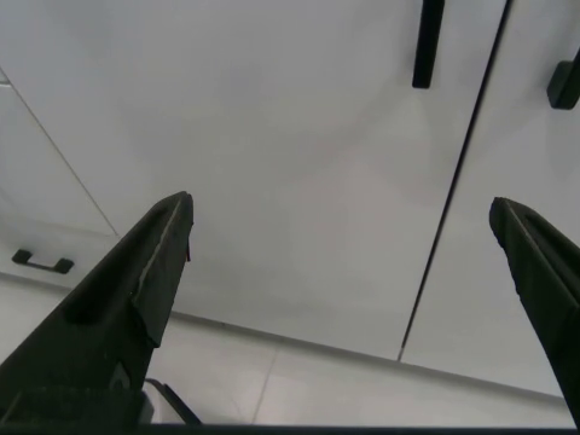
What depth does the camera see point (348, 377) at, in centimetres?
66.7 cm

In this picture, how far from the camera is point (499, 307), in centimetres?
41.4 cm

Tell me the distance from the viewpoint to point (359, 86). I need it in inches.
10.9 in

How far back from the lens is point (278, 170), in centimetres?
36.4 cm

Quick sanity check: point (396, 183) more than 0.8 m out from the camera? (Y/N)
N

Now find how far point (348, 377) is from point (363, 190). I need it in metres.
0.437 m

